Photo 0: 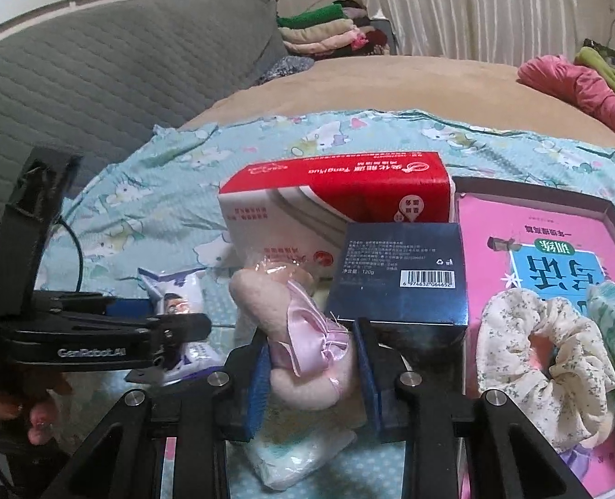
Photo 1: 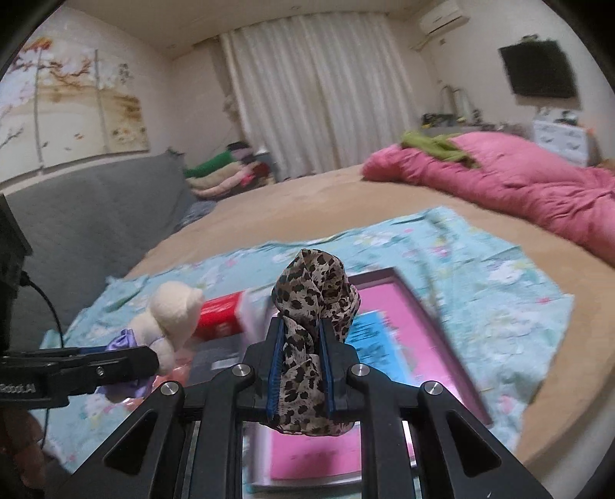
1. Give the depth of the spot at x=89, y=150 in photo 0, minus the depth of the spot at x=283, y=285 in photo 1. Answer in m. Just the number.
0.414
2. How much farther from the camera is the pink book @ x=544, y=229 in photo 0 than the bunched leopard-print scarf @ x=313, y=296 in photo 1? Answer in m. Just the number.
0.098
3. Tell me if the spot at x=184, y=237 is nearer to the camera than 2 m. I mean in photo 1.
yes
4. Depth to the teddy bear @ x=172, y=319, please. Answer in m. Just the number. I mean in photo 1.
0.125
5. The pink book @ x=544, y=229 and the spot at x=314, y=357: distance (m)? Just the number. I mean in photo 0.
0.269
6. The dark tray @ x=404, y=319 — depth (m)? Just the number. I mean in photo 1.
0.311
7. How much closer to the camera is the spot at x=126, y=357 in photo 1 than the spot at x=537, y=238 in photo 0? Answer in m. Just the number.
0.114
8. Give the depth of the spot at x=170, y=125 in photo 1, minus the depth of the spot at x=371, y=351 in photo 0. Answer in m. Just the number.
1.886
